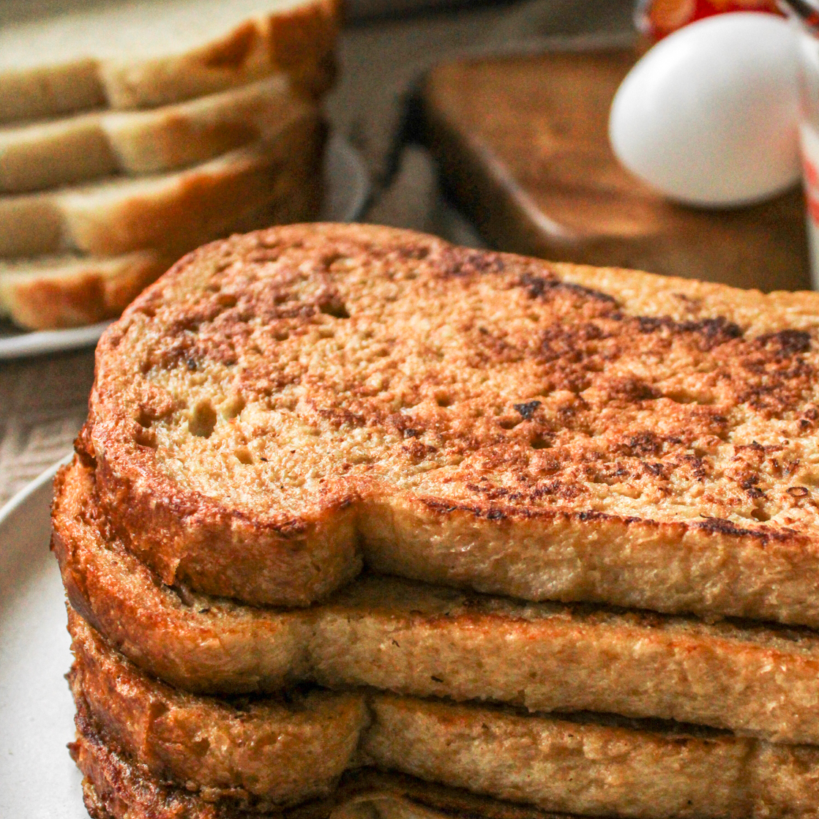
farthest of the wooden cutting board at pixel (580,181) and point (467,539) ... wooden cutting board at pixel (580,181)
camera distance the white egg at pixel (713,112) minus the browned french toast slice at pixel (553,436) (m) ... 0.10
point (375,680) depth (m) ... 0.38
